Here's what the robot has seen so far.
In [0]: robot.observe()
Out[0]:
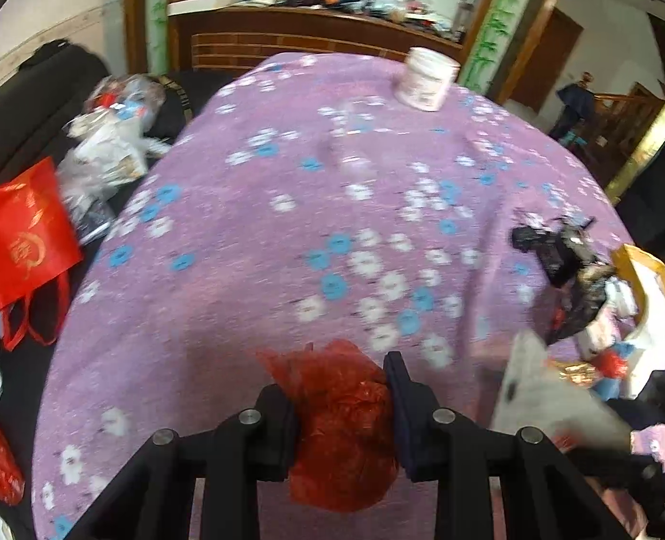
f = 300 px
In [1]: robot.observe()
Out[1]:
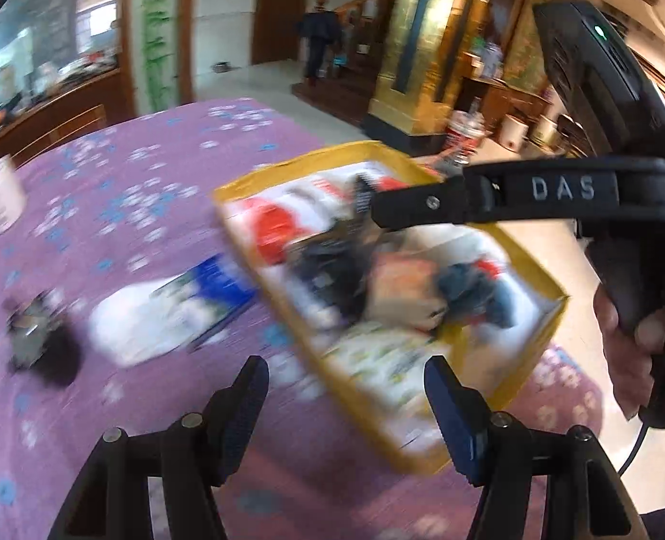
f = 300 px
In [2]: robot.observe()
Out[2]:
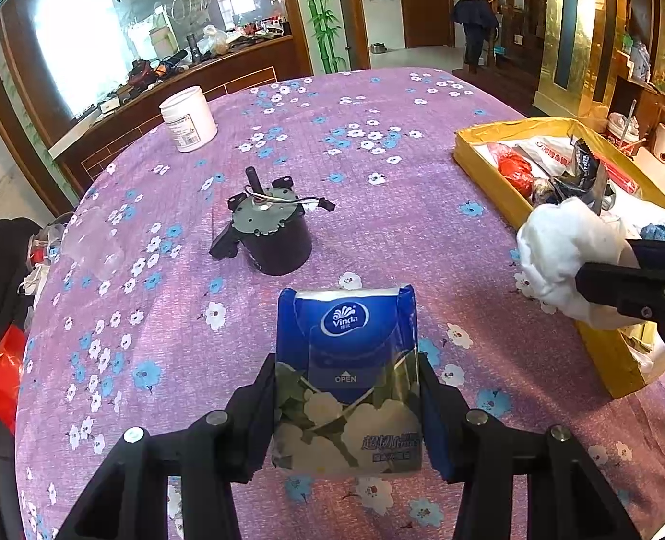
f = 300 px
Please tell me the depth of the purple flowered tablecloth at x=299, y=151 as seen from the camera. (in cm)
38.1 cm

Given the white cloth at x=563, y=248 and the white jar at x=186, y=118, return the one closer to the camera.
The white cloth

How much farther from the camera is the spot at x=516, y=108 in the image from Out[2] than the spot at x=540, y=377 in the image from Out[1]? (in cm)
161.8 cm

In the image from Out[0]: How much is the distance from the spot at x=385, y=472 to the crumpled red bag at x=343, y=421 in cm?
2.5 cm

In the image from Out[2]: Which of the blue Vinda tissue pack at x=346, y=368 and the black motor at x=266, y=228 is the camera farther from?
The black motor

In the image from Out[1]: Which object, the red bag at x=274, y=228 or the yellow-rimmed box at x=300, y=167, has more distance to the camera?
The yellow-rimmed box

